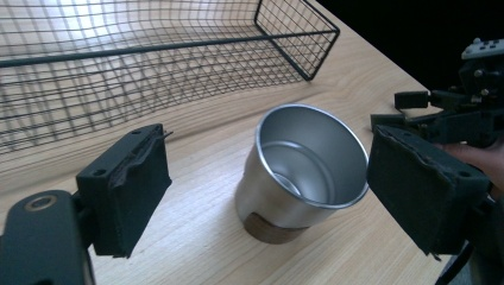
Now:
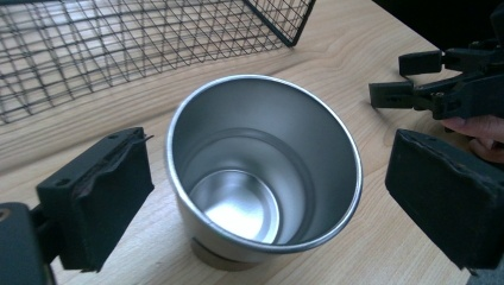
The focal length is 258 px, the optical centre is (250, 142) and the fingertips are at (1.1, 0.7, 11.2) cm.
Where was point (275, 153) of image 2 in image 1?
[305, 159]
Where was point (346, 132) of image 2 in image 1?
[359, 143]
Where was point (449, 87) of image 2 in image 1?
[431, 120]
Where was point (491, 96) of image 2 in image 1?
[461, 129]
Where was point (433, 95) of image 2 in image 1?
[419, 126]
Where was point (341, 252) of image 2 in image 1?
[349, 238]
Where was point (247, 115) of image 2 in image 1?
[290, 130]
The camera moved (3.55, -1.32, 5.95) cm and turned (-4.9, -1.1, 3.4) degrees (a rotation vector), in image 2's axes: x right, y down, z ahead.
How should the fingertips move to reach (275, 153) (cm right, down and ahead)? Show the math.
Match in image 1: (305, 159)
Lens distortion: small
Without the rotation = (305, 159) rotated by (4.9, 1.1, -3.4) degrees = (310, 134)
Parallax in x = 310 − 275 = 35 px
Pixels from centre = 310 − 250 = 60 px
Depth = (focal length × move right − pixels from centre × move ahead) / parallax = (258 × 3.55 − 60 × 5.95) / 35 = (915.9 − 357) / 35 = 558.9 / 35 = 16.0 cm
Right of the camera = (x − centre x) × depth / focal length = (275 − 250) × 16.0 / 258 = 1.6 cm
Down from the camera = (y − centre y) × depth / focal length = (153 − 142) × 16.0 / 258 = 0.7 cm
Offset = (right, down, depth) − fingertips = (1.6, 0.7, 16.0) − (1.1, 0.7, 11.2) = (0.5, 0.0, 4.8) cm
Between the fingers? no
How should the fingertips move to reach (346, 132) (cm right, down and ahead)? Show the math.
Match in image 1: (359, 143)
Lens distortion: small
Without the rotation = (359, 143) rotated by (4.9, 1.1, -3.4) degrees = (365, 114)
Parallax in x = 365 − 346 = 19 px
Pixels from centre = 365 − 250 = 115 px
Depth = (focal length × move right − pixels from centre × move ahead) / parallax = (258 × 3.55 − 115 × 5.95) / 19 = (915.9 − 684.25) / 19 = 231.65 / 19 = 12.2 cm
Right of the camera = (x − centre x) × depth / focal length = (346 − 250) × 12.2 / 258 = 4.5 cm
Down from the camera = (y − centre y) × depth / focal length = (132 − 142) × 12.2 / 258 = -0.5 cm
Offset = (right, down, depth) − fingertips = (4.5, -0.5, 12.2) − (1.1, 0.7, 11.2) = (3.4, -1.2, 1.0) cm
Between the fingers? maybe
